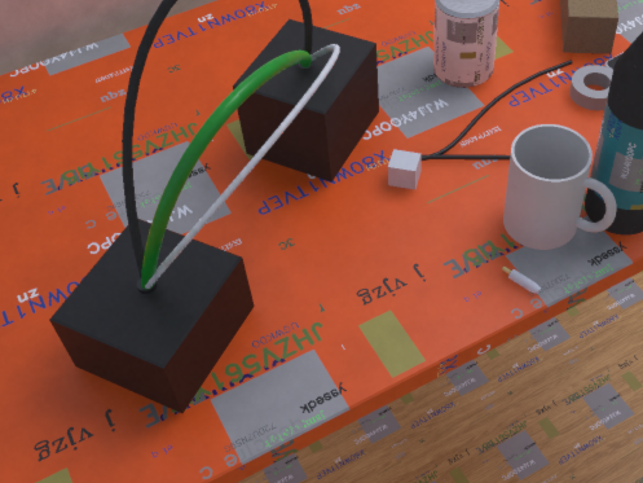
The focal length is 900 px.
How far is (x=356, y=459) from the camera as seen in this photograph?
5.538 feet

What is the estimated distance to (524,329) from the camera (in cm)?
88.0

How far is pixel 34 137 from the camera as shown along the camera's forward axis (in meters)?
1.076

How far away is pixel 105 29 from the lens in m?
1.215

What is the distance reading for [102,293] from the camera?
2.687 feet

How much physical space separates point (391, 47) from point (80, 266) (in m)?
0.470

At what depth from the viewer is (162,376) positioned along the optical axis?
0.781m

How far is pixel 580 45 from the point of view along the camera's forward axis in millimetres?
1089

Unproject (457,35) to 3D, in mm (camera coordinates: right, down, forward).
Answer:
(155, -235, 1011)

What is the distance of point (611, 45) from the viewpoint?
108.2 cm

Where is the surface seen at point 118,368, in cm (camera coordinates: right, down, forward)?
(-18.1, 11.3, 81.8)

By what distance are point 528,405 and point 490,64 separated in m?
0.874

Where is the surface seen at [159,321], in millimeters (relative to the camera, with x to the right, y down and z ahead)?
(-140, 70, 794)

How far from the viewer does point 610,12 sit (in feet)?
3.465
